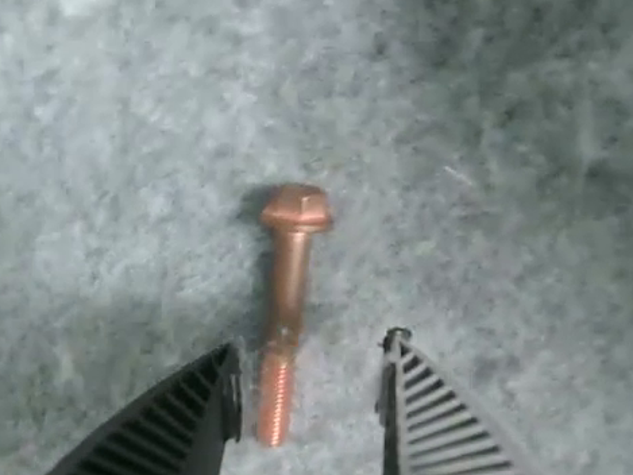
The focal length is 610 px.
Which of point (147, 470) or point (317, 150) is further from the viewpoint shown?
point (317, 150)

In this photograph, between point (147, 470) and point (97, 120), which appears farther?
point (97, 120)

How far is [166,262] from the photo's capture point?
17.5 centimetres

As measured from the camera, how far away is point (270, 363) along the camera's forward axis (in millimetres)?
172

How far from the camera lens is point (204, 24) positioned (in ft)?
0.530

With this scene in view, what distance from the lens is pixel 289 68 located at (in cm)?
16.1

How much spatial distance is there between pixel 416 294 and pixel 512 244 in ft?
0.091

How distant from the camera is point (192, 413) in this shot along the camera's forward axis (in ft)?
0.343

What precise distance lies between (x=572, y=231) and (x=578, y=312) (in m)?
0.022

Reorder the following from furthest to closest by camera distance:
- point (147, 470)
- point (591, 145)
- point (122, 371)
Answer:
point (122, 371), point (591, 145), point (147, 470)

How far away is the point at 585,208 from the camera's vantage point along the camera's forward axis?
157mm

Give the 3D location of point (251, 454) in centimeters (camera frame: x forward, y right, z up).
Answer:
(18.3, -2.0, -6.6)

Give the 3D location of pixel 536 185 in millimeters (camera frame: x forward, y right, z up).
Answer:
(158, 55, 13)

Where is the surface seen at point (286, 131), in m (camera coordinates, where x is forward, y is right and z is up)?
(0.164, -0.008, 0.028)

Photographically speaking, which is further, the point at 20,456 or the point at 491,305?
the point at 20,456

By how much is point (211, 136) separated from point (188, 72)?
1.8 centimetres

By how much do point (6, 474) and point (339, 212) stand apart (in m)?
0.143

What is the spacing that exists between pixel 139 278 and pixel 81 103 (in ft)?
0.172

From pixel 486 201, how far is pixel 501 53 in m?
0.036

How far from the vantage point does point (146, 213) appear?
0.568 feet

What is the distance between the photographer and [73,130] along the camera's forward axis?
172 mm

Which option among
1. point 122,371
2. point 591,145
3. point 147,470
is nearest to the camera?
point 147,470

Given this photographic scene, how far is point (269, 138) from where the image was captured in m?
0.165
